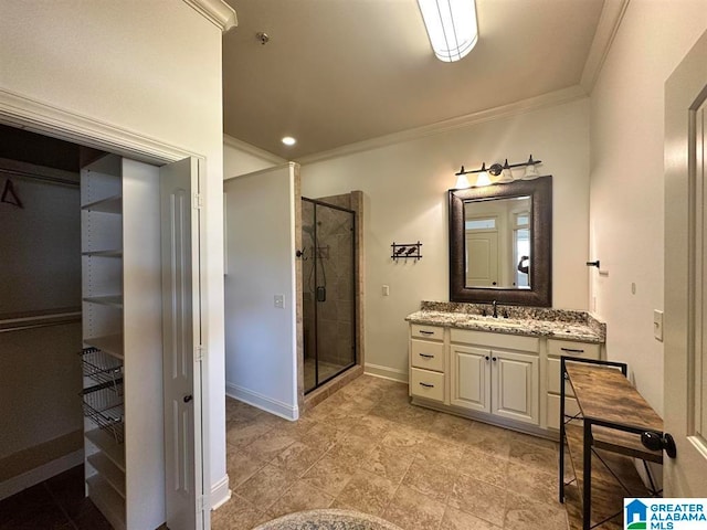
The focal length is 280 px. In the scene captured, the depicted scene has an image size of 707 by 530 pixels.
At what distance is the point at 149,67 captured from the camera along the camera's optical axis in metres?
1.36

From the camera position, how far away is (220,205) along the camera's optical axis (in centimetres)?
172

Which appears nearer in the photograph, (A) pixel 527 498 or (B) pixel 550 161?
(A) pixel 527 498

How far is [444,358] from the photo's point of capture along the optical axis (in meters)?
2.63

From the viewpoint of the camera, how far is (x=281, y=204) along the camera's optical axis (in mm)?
2568

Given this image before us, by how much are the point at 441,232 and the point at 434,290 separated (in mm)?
659

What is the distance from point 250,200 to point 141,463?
2.13 metres

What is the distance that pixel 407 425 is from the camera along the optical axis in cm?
248

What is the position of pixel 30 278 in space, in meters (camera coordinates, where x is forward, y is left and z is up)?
(1.97, 2.26, -0.10)

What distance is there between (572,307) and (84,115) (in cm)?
350

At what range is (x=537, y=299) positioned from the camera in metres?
2.65

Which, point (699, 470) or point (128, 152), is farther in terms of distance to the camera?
point (128, 152)

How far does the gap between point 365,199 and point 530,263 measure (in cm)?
198

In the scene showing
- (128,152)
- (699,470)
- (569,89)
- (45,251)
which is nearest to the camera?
(699,470)

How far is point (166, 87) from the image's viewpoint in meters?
1.43

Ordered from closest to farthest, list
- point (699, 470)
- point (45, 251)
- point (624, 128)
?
point (699, 470) < point (624, 128) < point (45, 251)

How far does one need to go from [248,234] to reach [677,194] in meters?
2.84

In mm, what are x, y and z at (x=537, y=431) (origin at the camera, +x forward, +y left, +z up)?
(2293, -1492, -1349)

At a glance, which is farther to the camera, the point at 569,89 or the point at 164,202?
the point at 569,89

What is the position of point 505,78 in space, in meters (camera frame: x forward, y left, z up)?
(2.31, -1.24, 1.52)

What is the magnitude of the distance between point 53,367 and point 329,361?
8.37 ft

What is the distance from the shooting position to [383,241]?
352 centimetres

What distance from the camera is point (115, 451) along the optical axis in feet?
5.15
